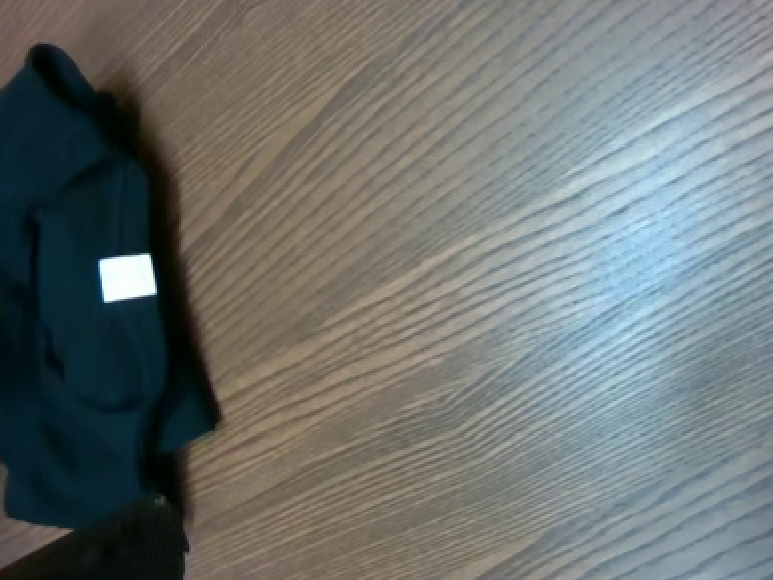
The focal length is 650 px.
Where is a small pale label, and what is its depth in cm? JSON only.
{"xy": [127, 281], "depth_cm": 42.7}
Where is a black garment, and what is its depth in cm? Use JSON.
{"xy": [97, 396], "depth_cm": 42.6}
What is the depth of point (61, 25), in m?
0.476
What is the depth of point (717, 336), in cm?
31.7
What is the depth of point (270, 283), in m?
0.412
